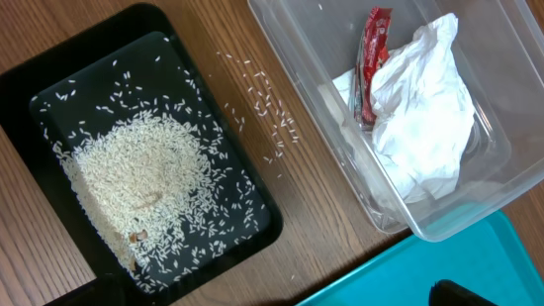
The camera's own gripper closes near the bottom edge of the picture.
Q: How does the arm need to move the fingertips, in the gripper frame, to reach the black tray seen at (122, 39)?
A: 16.6 centimeters left, then 5.7 centimeters up, then 29.8 centimeters forward
